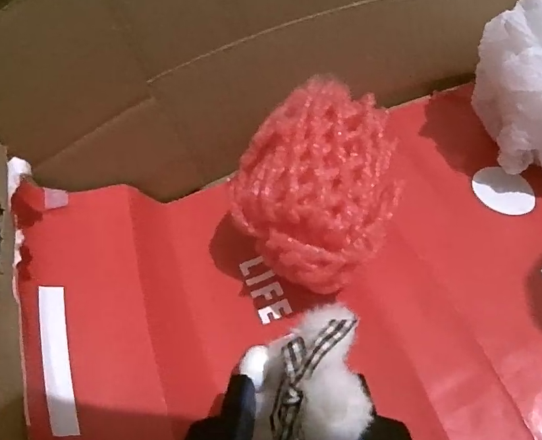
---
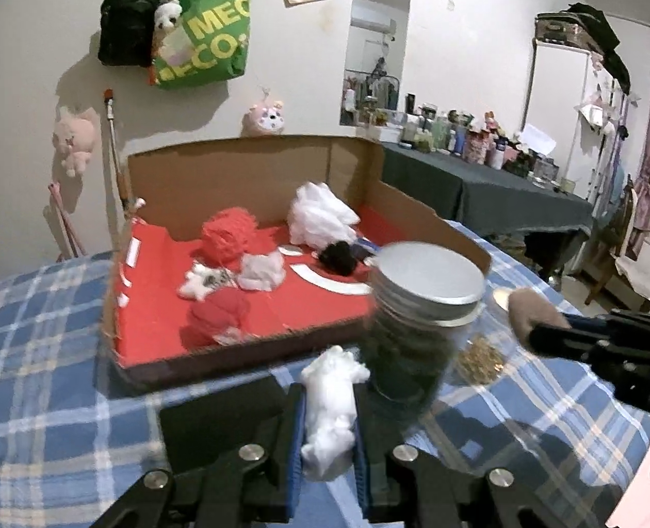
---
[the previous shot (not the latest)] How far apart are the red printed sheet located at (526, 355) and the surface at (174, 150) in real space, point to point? Somewhere around 6.9 inches.
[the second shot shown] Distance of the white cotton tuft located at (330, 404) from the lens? Its depth is about 3.9 inches.
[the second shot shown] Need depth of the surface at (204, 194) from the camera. 15.9 inches from the camera.
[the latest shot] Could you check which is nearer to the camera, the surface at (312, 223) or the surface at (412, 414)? I'd say the surface at (412, 414).
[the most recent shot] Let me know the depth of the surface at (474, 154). About 50.4 inches from the camera.
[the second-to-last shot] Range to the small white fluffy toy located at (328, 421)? It's 3.5 inches away.
